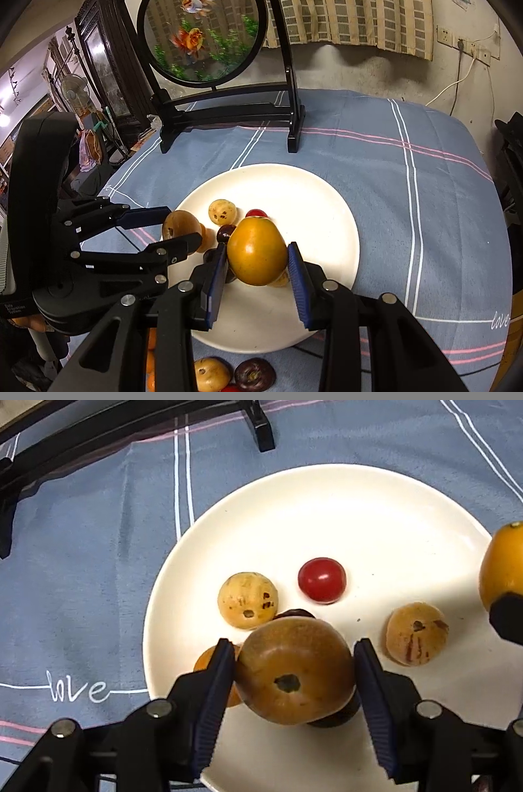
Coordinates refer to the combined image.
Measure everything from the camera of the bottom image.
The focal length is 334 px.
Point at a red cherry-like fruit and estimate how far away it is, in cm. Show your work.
Position in the image: (322, 580)
Endpoints: (297, 581), (347, 581)
Size in the image = 347 − 297 = 50 px
True size ≈ 3.2 cm
Depth = focal length × true size / size in the image = 334 × 3.2 / 50 = 21.4 cm
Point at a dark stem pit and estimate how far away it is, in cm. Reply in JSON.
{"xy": [293, 678], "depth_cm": 10.9}
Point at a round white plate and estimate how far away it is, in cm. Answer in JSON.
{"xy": [401, 499], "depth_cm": 24.6}
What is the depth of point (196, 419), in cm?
35.9
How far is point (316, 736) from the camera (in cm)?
18.4
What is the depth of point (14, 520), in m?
0.306
